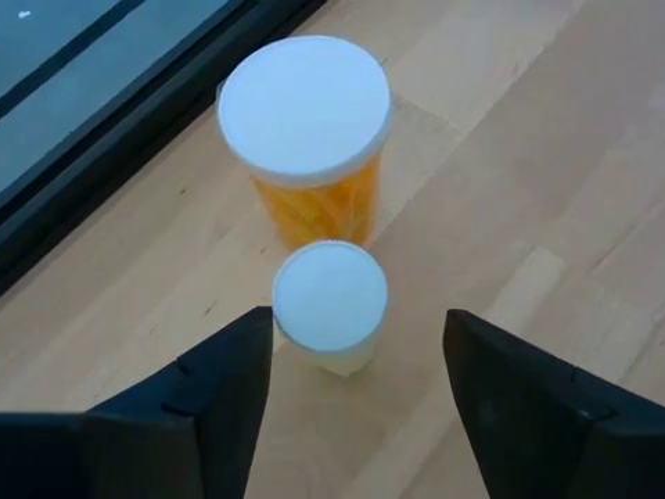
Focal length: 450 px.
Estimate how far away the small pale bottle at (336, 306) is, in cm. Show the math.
Physical span ≈ 2.6 cm
Opposite edges: (273, 285), (381, 321)
Apparent span = √((381 - 273)² + (321 - 285)²) = 114 px
Distance from the camera = focal length · physical span / apparent span = 450 · 2.6 / 114 = 10.3 cm
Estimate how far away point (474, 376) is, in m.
0.09
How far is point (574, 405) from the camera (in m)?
0.06
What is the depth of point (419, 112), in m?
0.19
